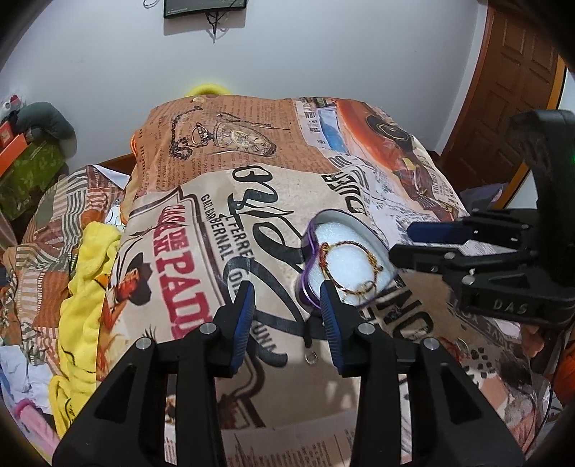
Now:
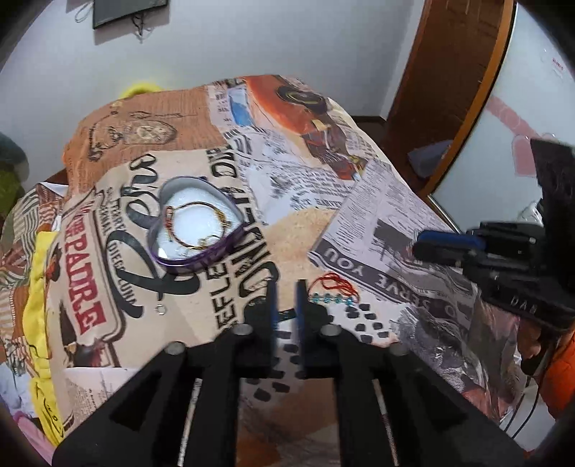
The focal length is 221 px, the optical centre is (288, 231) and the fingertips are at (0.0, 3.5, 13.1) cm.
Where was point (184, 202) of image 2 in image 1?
[337, 239]
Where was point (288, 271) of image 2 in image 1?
[442, 323]
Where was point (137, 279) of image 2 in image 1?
[274, 320]
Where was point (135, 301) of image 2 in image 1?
[275, 347]
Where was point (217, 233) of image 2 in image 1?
[371, 278]
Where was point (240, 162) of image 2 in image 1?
[364, 198]
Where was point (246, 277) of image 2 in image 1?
[399, 324]
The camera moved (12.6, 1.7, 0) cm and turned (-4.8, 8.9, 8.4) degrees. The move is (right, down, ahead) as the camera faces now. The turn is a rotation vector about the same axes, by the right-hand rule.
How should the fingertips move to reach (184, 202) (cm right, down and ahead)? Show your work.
In image 1: (337, 239)
Lens distortion: too large to triangulate
Depth by eye ≈ 22.0 cm
Right of the camera ≈ -11.2 cm
Down from the camera ≈ -3.1 cm
From the fingertips = (right, down, depth) - fingertips = (-11.2, -3.1, 22.0) - (0.0, 3.5, 13.1) = (-11.2, -6.6, 8.9) cm
Between the fingers? no
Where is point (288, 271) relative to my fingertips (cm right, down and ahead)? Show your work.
In image 1: (442, 323)
Lens distortion: too large to triangulate
Depth by eye ≈ 18.9 cm
Right of the camera = (x - centre x) · depth / focal length = (288 - 288) · 18.9 / 221 = 0.0 cm
Down from the camera = (y - centre y) · depth / focal length = (271 - 231) · 18.9 / 221 = 3.4 cm
From the fingertips = (right, down, depth) - fingertips = (0.0, 3.4, 18.9) - (0.0, 3.5, 13.1) = (0.0, -0.1, 5.8) cm
Between the fingers? no
